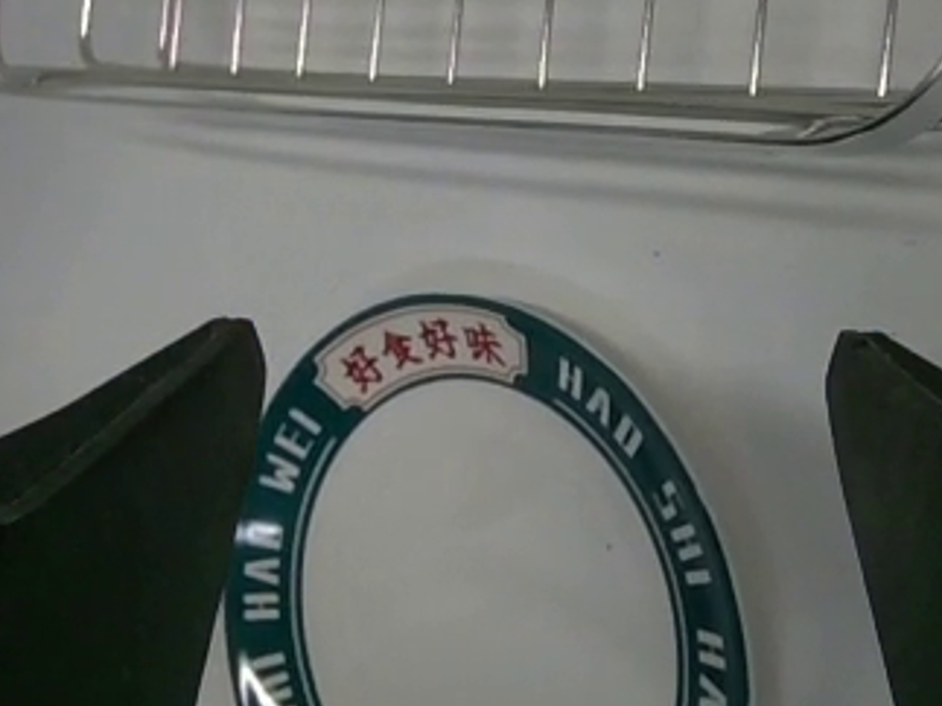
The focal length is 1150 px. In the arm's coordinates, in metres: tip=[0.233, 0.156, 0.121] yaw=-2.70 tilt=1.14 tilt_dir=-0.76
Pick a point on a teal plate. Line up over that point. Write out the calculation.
Teal plate: pixel (479, 599)
Where the gripper would land: (904, 360)
Error right in the image ≈ -0.120 m
Error up in the image ≈ -0.063 m
Image right, in the arm's axes = (cos(yaw), sin(yaw)) = (cos(-2.70), sin(-2.70)) = (-0.904, -0.427)
Image up, in the arm's axes = (-sin(yaw), cos(yaw)) = (0.427, -0.904)
Move = error right * image right + error up * image up = -0.120 * (-0.904, -0.427) + (-0.063) * (0.427, -0.904) = (0.082, 0.108) m
Goal = tip + move = (0.233, 0.156) + (0.082, 0.108) = (0.315, 0.264) m
Length of the move = sqrt(0.082^2 + 0.108^2) = 0.136 m
Lined up to begin with (within 0.02 m)? 0.136 >= 0.02, so no
